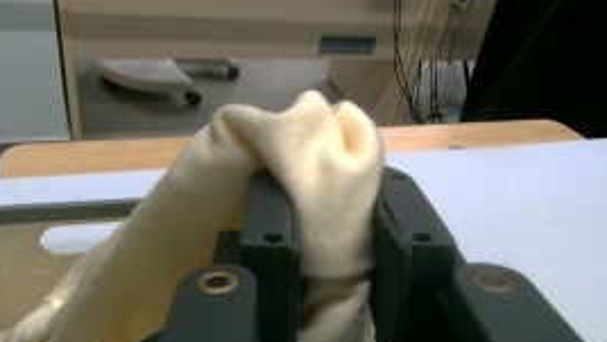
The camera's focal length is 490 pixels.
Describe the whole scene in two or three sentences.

A dark gripper pinches a soft, pale yellow cloth above a table that has a white covering and a light wood-coloured edge. Behind the table are pale furniture panels, some hanging dark cables and a grey floor. The wheeled base of what looks like a chair is visible in the background.

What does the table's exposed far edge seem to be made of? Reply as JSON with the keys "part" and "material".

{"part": "far edge of the table", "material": "wood or wood-look laminate"}

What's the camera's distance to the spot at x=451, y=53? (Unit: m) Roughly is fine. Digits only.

1.86

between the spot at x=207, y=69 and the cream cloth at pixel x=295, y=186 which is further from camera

spot at x=207, y=69

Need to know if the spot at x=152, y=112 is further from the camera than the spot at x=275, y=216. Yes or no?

Yes.

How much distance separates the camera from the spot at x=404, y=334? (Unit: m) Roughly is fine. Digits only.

0.08

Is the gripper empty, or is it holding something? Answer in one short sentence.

The gripper is holding a bunched-up cream cloth between its jaws.

